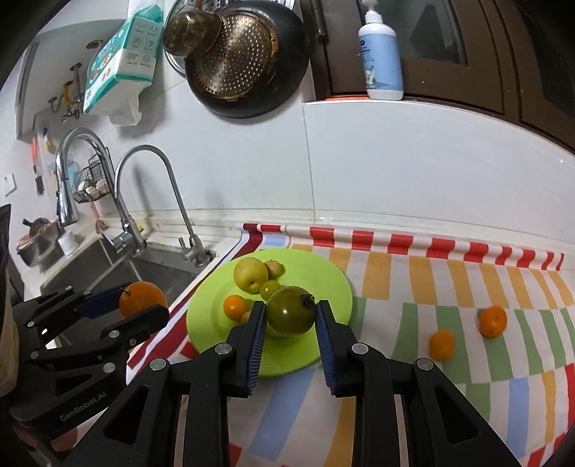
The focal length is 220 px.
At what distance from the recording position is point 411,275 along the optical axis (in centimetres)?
30.1

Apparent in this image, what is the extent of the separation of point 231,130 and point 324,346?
385 millimetres

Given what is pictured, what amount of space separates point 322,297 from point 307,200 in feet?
0.593

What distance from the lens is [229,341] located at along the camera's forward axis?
0.085m

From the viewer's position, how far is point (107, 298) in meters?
0.126

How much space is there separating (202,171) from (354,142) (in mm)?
312

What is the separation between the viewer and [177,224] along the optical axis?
1.735ft

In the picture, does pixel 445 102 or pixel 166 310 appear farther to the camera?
pixel 445 102

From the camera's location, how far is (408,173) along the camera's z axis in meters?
0.292

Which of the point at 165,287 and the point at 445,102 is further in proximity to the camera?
the point at 165,287

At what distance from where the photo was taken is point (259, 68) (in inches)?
9.24

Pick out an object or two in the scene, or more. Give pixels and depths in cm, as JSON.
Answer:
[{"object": "dark green tomato", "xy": [291, 315], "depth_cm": 10.6}, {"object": "striped cloth", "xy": [449, 287], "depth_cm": 26.2}, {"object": "small orange", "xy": [234, 307], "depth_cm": 25.8}, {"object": "plate", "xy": [331, 284], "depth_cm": 29.3}]

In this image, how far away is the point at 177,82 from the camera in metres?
0.315

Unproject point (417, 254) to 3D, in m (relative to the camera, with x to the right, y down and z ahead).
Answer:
(0.215, 0.013, 0.333)

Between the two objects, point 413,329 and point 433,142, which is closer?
point 413,329

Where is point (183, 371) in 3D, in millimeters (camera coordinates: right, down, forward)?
(-39, 45, 65)

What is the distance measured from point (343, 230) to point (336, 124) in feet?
0.562

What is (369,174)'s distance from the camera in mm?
317
